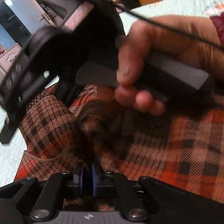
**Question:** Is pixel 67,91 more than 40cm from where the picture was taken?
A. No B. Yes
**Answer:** A

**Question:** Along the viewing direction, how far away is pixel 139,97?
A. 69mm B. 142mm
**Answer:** B

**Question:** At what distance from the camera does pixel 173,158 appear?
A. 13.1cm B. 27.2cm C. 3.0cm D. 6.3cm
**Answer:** A

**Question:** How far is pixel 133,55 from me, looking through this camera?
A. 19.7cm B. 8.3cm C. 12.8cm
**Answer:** C

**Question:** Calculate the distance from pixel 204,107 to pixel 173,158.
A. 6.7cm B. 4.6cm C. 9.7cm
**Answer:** A

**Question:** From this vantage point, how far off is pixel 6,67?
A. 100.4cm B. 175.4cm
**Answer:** B

